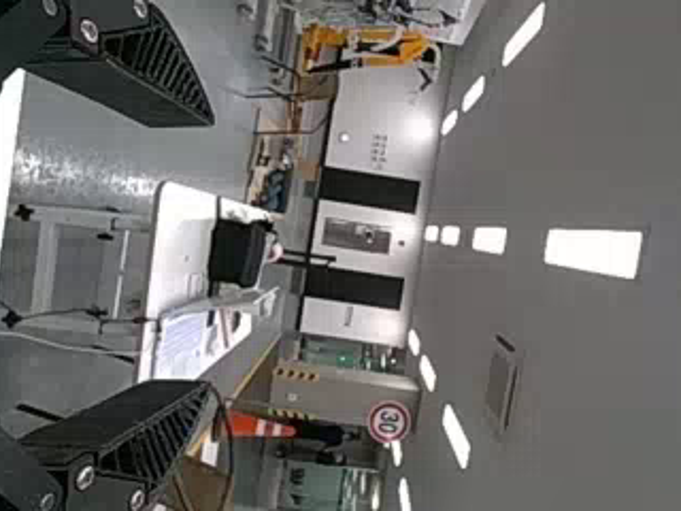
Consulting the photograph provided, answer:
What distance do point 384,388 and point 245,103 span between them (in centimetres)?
531.9

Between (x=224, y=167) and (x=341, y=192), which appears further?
(x=341, y=192)

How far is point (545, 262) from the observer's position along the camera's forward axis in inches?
140.41

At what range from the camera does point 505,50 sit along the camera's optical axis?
5.526 m

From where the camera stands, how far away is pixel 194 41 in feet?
9.859

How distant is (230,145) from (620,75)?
2.925 m

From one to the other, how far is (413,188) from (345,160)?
4.453ft

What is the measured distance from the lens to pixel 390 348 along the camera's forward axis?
879.9 centimetres

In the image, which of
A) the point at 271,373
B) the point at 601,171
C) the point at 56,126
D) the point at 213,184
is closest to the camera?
the point at 56,126

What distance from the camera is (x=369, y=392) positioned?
7.741 m

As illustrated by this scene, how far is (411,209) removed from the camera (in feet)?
27.915

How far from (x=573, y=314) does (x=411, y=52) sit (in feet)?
12.588

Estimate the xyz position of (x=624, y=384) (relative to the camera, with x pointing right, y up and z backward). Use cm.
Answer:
(155.1, -70.6, -238.1)

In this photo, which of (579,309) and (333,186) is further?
(333,186)

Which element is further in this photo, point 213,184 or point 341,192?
point 341,192

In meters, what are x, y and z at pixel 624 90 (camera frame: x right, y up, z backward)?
(1.820, 1.061, -2.782)

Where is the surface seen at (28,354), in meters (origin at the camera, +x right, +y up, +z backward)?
(-1.208, -0.386, -1.892)

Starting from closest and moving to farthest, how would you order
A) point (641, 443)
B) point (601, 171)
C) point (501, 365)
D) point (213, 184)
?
point (641, 443) → point (601, 171) → point (213, 184) → point (501, 365)

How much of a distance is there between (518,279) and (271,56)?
319.4 centimetres

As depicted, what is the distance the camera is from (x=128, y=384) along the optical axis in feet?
8.754

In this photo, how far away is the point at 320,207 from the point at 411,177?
178.0 centimetres

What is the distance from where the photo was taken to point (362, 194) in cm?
850.8

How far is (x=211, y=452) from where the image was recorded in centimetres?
474.4
